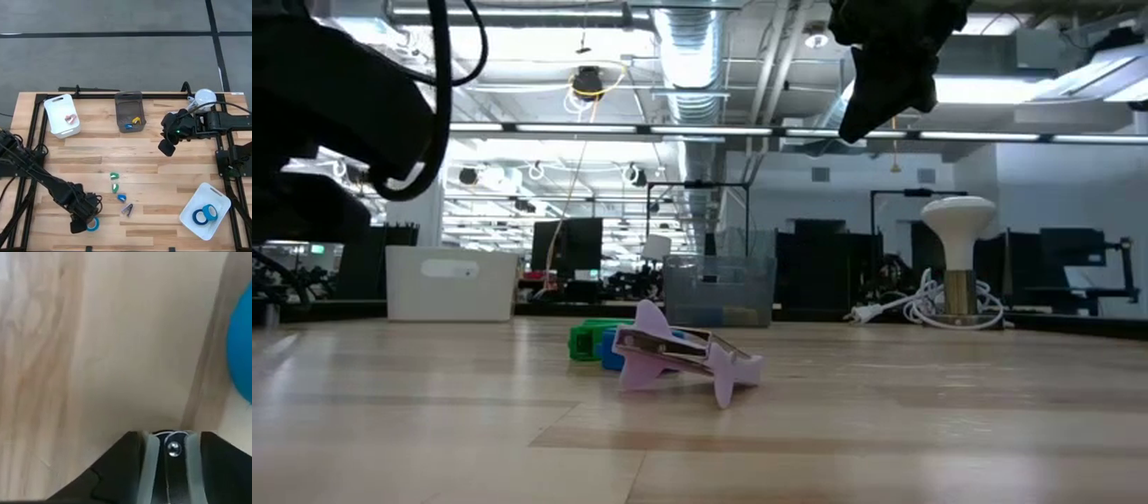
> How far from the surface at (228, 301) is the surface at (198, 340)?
1.7 cm
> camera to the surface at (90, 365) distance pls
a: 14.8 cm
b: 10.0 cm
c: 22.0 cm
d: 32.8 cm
b
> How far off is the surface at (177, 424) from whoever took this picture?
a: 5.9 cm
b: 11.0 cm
b
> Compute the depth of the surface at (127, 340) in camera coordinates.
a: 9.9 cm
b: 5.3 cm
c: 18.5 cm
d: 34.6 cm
a
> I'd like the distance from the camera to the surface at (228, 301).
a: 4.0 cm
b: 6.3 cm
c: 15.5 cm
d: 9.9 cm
d
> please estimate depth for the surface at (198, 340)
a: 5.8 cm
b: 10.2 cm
b
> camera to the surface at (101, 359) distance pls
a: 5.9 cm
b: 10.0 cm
b
